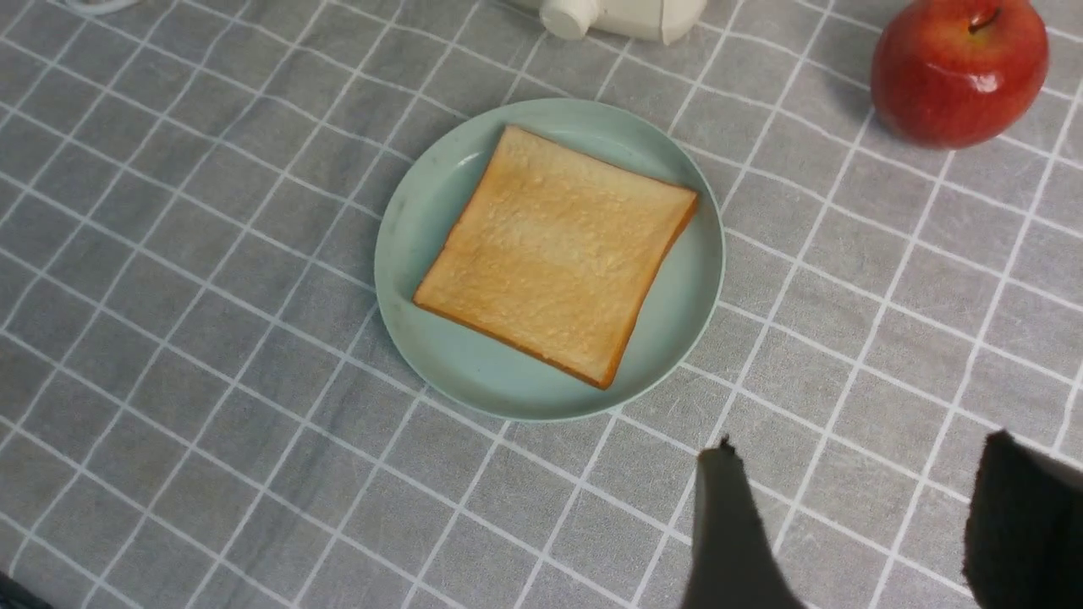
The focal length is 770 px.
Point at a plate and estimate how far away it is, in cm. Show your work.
Pixel: (494, 379)
Opposite edges: (375, 259), (724, 259)
Size in pixels = 724 − 375 = 349 px
Physical size ≈ 18.8 cm
Depth = focal length × physical size / size in pixels = 770 × 18.8 / 349 = 41.5 cm
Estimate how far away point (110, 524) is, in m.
0.402
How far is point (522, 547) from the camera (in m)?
0.378
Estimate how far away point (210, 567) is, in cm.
39.0
